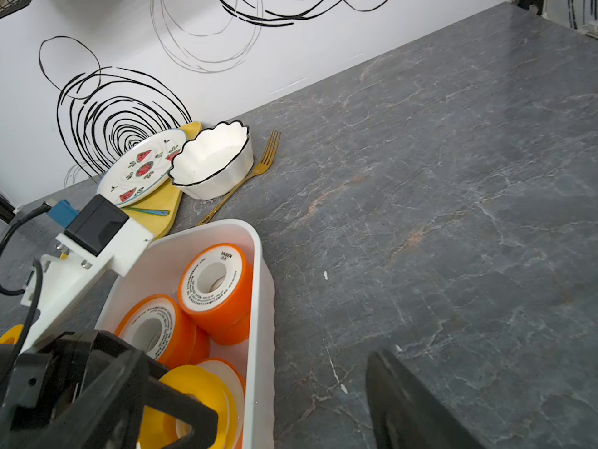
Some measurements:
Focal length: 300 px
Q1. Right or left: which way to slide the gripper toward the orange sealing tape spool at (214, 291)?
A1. Left!

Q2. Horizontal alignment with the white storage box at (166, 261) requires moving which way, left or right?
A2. Confirmed: left.

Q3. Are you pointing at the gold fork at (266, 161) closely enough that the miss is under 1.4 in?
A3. No

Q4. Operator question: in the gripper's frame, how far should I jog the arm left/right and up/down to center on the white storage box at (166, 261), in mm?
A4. In the end effector's frame, pointing the fingers straight at the white storage box at (166, 261) calls for a shift of 99 mm to the left and 123 mm down.

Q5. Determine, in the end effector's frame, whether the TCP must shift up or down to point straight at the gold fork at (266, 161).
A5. In the gripper's frame, the vertical direction toward the gold fork at (266, 161) is down.

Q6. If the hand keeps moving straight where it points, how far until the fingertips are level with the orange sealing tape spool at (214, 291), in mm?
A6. Estimated 136 mm.

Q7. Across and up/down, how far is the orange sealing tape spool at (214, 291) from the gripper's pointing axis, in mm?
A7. It's 37 mm to the left and 101 mm down in the gripper's frame.

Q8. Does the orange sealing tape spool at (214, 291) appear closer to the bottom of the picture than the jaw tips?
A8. No.

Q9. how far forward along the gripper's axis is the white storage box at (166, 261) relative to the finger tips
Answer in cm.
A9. That'd be 20 cm.

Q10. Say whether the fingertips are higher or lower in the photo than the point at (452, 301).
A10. The fingertips are lower in the photo.

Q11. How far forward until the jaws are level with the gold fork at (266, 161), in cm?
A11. Approximately 36 cm.

